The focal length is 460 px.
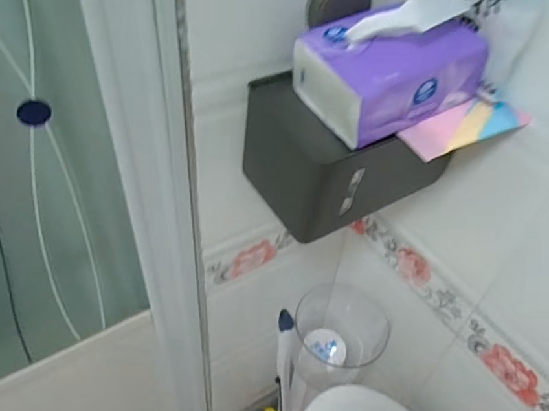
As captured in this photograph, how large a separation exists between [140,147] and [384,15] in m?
0.23

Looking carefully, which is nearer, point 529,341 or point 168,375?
point 529,341

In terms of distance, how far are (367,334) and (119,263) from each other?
0.41 metres

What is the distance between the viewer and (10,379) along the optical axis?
0.55 m

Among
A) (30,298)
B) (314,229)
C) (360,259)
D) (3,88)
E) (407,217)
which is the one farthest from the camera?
(360,259)

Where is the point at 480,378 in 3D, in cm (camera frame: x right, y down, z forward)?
(26.2, 22.1, 59.1)

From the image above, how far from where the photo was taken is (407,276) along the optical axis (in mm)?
639

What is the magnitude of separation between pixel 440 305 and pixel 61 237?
1.508ft

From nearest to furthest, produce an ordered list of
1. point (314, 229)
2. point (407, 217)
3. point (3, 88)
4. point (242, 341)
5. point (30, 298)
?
1. point (3, 88)
2. point (314, 229)
3. point (30, 298)
4. point (407, 217)
5. point (242, 341)

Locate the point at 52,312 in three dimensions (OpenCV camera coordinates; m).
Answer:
(-0.245, 0.118, 0.518)

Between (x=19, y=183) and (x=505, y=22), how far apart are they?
1.373 ft

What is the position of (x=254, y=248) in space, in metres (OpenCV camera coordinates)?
(-0.026, 0.058, 0.618)

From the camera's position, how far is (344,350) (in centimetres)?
83.3

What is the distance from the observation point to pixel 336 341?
84.1 centimetres

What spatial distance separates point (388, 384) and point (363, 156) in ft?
1.75

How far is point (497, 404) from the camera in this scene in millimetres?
580

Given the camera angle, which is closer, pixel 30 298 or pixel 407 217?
pixel 30 298

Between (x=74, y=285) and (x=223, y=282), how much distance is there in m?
0.19

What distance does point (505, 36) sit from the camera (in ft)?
1.22

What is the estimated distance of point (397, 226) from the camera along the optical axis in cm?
62.1

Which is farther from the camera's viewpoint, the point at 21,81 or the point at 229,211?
the point at 229,211

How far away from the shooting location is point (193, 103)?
0.42m

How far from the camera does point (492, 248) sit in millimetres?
497
